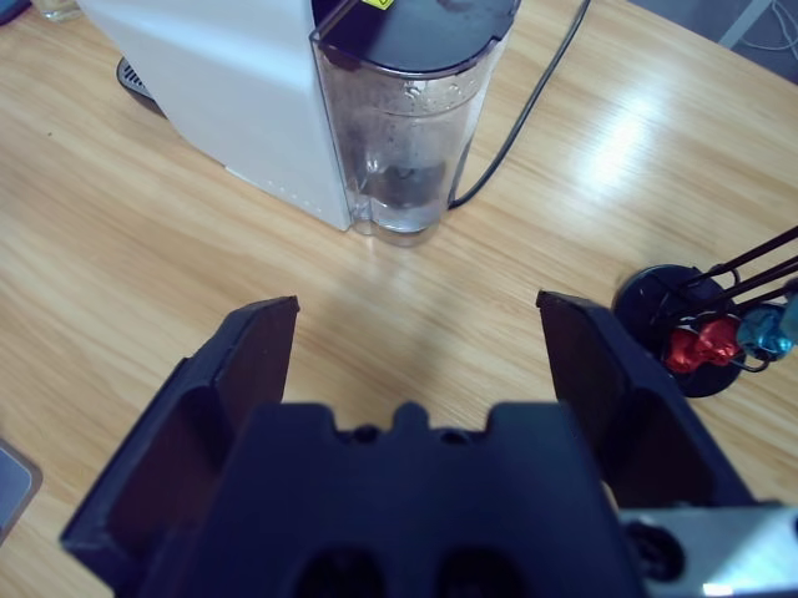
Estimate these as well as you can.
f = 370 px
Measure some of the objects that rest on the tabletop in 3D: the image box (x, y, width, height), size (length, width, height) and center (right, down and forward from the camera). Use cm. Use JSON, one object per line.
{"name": "clear glass", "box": [313, 37, 193, 207], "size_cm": [8.2, 2.3, 16.1], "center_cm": [0.4, -7.8, 24.4]}

